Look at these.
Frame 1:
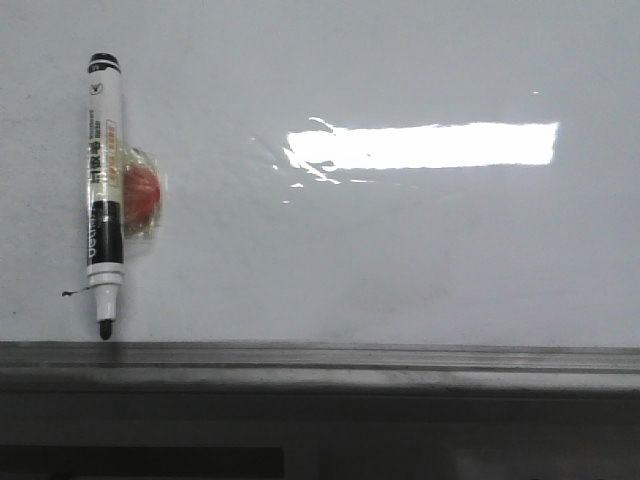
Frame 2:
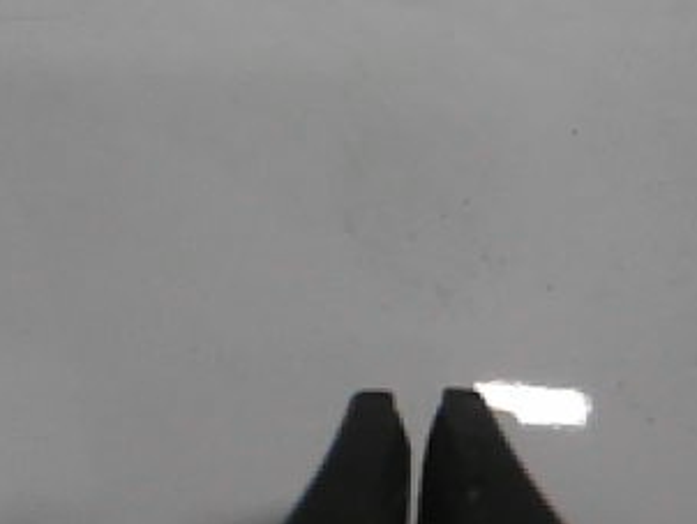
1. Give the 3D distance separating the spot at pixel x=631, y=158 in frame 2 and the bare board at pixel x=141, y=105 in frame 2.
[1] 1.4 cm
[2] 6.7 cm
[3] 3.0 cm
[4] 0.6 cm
[2]
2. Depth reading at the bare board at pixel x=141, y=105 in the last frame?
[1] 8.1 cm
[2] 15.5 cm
[2]
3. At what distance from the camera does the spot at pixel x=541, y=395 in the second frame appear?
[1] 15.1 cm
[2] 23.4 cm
[1]
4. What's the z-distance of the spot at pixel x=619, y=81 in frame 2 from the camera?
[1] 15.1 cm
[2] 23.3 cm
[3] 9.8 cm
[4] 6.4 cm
[1]
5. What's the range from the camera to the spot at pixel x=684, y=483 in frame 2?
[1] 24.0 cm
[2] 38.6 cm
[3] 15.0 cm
[3]
